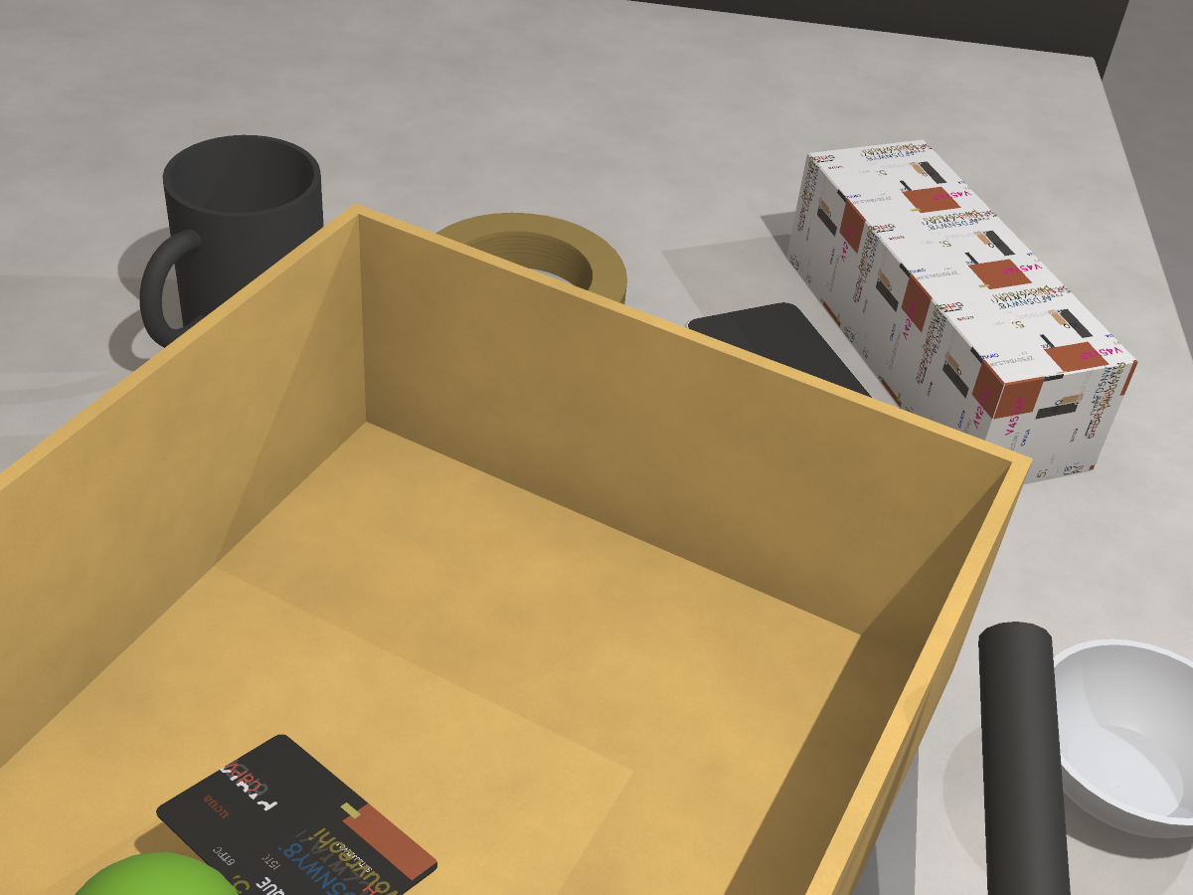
Query: What's the depth of the bowl at (1127, 735) in this frame? I need it in inches.
Result: around 23.0 in
Query: Please give distance of the card at (293, 828) from the box at (955, 306). I need it in inches.
Result: around 15.4 in
Query: Let me know the depth of the spot at (738, 848). I need it in inches.
Result: around 20.9 in
Query: How far from the camera would you say the spot at (1025, 646) is? I need it in inches.
Result: around 16.8 in
Query: Not the pixel distance, the real one: how far is the mug at (224, 238) from the bowl at (1127, 735)? I need it in inches.
Result: around 17.8 in
